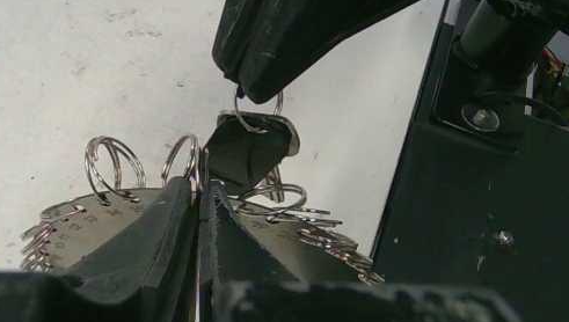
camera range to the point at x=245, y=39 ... 12 cm
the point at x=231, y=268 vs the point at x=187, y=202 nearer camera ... the point at x=231, y=268
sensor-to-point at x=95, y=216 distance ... 16 cm
